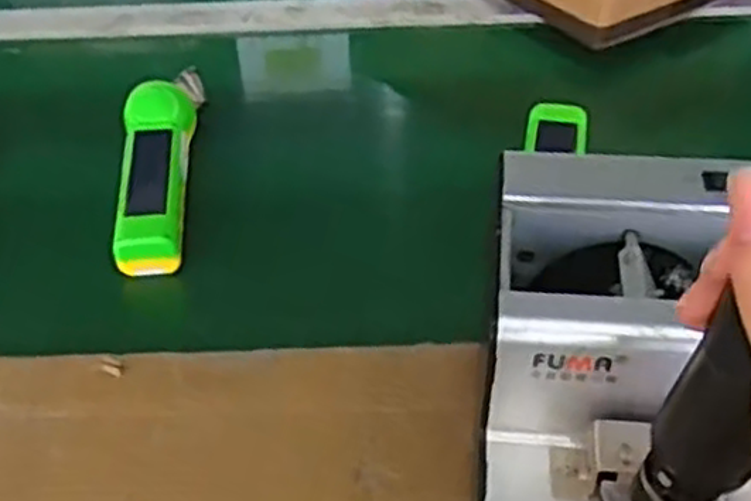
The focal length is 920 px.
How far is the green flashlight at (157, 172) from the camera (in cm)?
66.1
